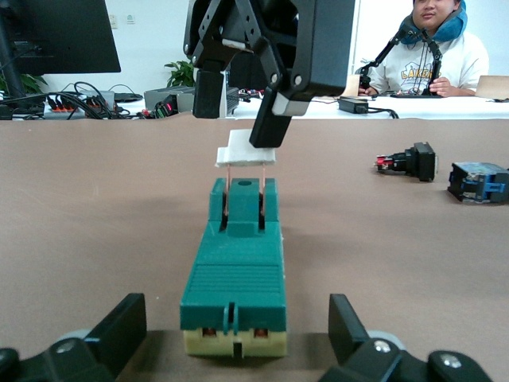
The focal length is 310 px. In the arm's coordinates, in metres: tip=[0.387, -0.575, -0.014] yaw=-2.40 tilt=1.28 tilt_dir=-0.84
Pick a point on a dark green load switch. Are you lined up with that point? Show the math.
Dark green load switch: at (235, 274)
Spot straight below the gripper: (237, 311)
Offset right in the picture ~ 0.001 m
Offset up in the picture ~ -0.015 m (measured parallel to the ground, though from here the point appears above the landing spot)
Picture right, in the arm's axes = (cos(yaw), sin(yaw)) = (cos(-2.40), sin(-2.40)) = (-0.737, -0.675)
Picture up, in the arm's axes = (-sin(yaw), cos(yaw)) = (0.675, -0.737)
Move = offset right * picture right + offset up * picture up = 0.001 * (-0.737, -0.675) + (-0.015) * (0.675, -0.737) = (-0.011, 0.010) m
New position = tip + move = (0.387, -0.575) + (-0.011, 0.010) = (0.376, -0.565) m
Distance to move = sqrt((-0.011)**2 + 0.010**2) = 0.015 m
Lined up (within 0.02 m)? 0.015 < 0.02, so yes
